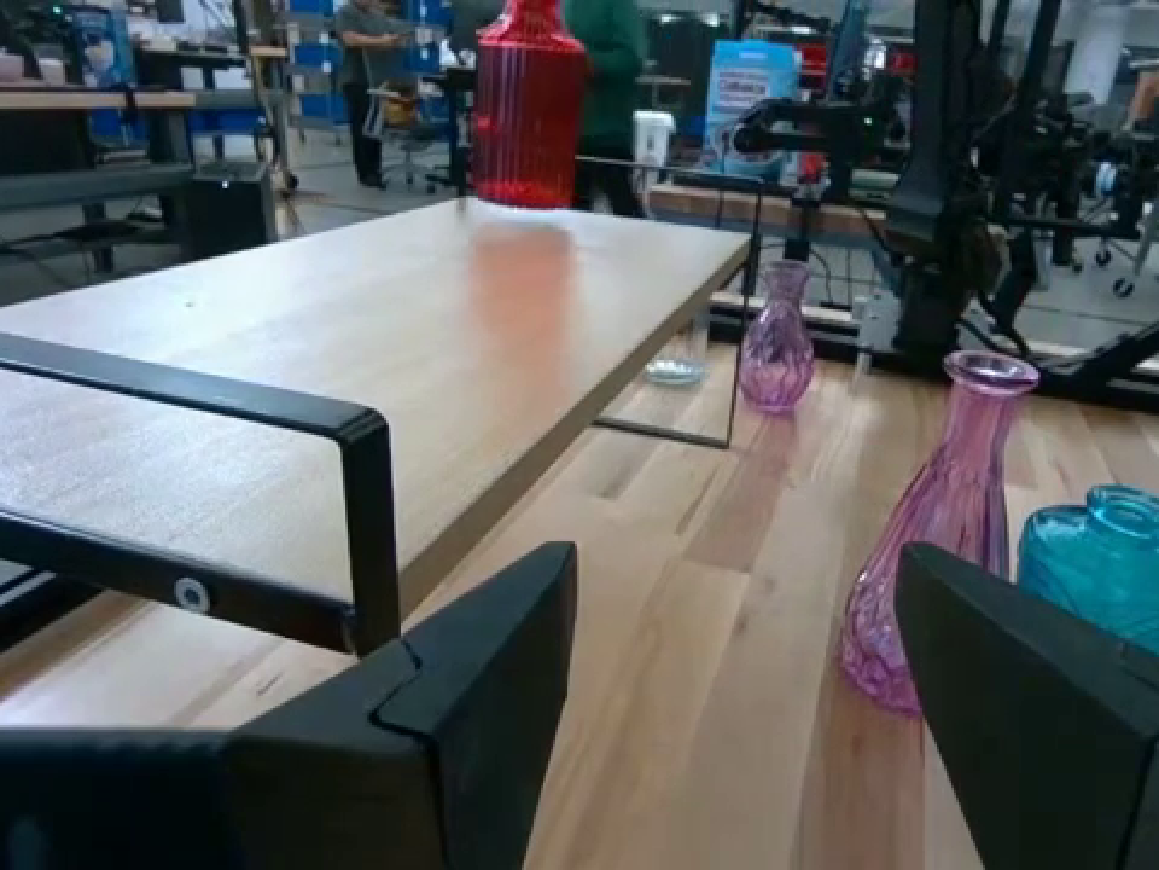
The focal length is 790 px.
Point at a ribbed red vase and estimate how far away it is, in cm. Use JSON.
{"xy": [530, 97], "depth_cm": 42.1}
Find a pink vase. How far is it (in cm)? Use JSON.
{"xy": [947, 515], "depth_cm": 30.0}
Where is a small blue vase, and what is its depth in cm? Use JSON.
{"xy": [1109, 566], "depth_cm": 28.8}
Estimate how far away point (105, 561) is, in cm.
14.8
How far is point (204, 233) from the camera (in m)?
3.183
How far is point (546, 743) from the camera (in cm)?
9.2
